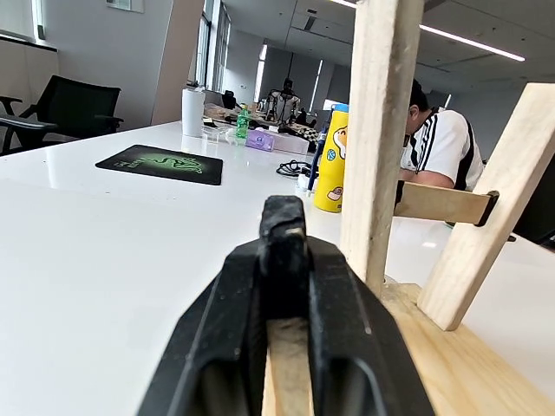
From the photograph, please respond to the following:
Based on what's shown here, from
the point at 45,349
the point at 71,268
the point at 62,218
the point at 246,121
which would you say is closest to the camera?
the point at 45,349

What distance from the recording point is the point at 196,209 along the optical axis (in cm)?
42.5

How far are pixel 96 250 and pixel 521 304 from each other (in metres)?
0.527

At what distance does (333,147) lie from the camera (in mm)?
510

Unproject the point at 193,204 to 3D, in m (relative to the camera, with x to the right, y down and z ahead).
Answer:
(-0.150, -0.037, 0.438)

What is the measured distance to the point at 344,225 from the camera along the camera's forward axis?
0.190 m

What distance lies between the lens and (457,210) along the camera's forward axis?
0.200 m

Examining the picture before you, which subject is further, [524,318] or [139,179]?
[139,179]

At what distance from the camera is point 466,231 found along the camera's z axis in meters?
0.227

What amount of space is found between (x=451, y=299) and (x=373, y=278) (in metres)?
0.105

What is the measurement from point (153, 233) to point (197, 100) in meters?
0.883

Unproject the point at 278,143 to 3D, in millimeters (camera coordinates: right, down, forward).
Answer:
(-21, -402, 1257)

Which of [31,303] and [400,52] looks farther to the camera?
[31,303]

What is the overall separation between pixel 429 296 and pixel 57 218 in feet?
1.366

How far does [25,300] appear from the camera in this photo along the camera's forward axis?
0.198m

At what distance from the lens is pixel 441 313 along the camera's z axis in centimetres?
23.2

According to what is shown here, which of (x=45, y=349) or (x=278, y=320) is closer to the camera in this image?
(x=278, y=320)

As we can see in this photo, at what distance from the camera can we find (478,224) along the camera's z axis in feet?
0.707

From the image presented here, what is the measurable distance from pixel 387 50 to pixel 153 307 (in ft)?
0.783

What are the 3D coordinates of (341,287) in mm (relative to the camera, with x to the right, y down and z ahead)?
(14, 15, 65)

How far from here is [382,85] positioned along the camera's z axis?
134 mm

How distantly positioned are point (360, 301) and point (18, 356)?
216 millimetres

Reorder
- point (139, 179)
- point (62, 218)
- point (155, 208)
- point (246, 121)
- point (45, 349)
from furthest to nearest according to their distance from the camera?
point (246, 121) > point (139, 179) > point (155, 208) > point (62, 218) > point (45, 349)
